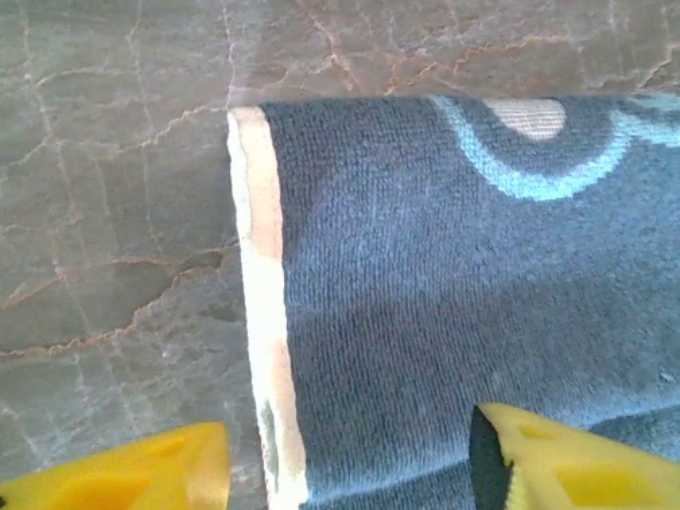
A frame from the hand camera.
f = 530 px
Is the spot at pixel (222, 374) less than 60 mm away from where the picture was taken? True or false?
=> false
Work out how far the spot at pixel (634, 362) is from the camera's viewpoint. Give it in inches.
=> 5.9 in
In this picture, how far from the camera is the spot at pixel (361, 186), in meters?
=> 0.119 m
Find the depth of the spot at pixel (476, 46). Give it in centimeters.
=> 15.0 cm
